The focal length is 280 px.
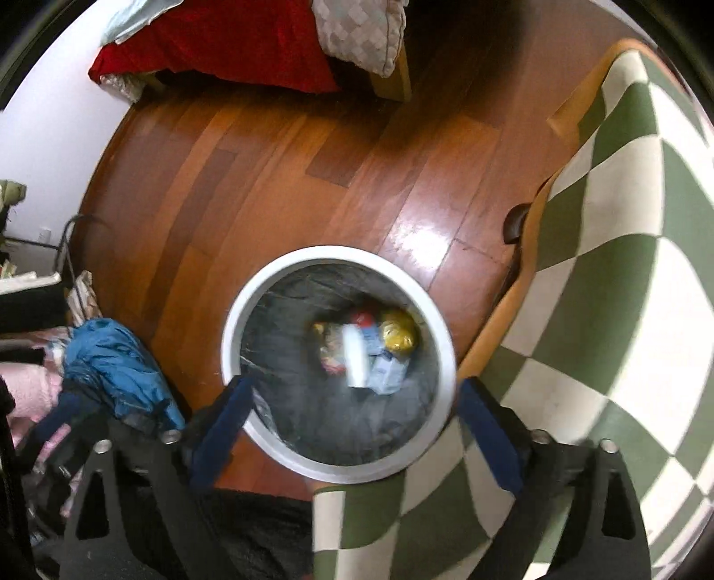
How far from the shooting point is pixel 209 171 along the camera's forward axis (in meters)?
0.67

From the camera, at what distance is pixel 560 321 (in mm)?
128

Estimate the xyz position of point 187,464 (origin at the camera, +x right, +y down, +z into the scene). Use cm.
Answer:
(-5.0, 4.8, 6.2)

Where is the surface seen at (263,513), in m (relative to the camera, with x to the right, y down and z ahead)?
(-0.120, 0.274, 0.270)

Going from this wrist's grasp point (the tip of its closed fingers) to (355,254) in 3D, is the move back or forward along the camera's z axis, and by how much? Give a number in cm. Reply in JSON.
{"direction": "forward", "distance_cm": 12.5}

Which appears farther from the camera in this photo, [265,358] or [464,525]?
[265,358]

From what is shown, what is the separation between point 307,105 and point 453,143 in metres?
0.40

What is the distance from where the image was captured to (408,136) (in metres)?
0.54

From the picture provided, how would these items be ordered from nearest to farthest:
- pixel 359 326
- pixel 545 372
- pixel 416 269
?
pixel 545 372
pixel 359 326
pixel 416 269

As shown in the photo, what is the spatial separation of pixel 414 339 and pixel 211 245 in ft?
1.84

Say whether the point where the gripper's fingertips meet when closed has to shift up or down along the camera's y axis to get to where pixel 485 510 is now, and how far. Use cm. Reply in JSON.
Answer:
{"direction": "down", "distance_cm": 5.9}

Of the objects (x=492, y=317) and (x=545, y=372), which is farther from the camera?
(x=492, y=317)

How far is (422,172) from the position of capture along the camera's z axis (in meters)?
0.53

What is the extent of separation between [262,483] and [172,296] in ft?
1.91

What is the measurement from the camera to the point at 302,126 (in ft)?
1.97

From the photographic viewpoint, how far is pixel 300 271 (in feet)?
0.96

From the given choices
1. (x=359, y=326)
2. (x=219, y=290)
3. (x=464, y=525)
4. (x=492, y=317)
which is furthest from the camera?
(x=219, y=290)

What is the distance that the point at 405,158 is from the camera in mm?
536

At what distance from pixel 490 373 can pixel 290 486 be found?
607 mm

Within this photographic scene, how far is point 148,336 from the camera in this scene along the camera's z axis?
2.289 ft

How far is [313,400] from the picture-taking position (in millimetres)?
400

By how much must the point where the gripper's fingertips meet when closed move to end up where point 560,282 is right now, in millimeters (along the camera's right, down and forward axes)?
(139, -51, 21)

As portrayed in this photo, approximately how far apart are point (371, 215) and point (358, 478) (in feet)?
1.55

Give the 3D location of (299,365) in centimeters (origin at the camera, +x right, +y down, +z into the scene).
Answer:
(-8.6, 9.4, 41.5)

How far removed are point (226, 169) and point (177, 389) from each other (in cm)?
64.6

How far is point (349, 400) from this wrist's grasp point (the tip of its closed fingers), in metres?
0.35

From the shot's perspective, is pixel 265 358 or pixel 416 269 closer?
pixel 265 358
